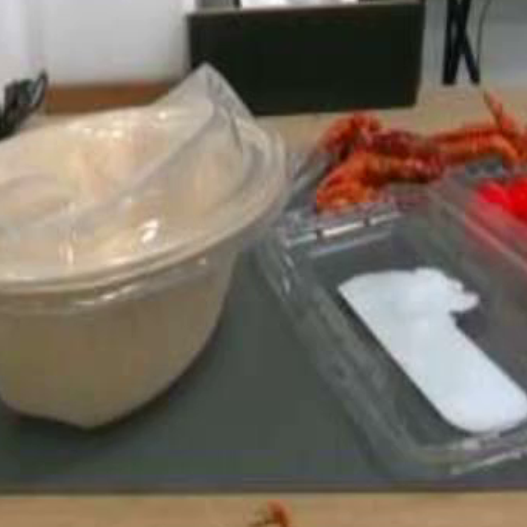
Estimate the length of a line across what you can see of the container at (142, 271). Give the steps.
Real size ~ 13.4 cm
Edge pixels: (43, 129), (199, 352)
Size in pixels = sqrt((199 - 43)**2 + (352 - 129)**2) = 272 px
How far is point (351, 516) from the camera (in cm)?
25.8
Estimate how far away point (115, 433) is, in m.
0.31
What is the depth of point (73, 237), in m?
0.26
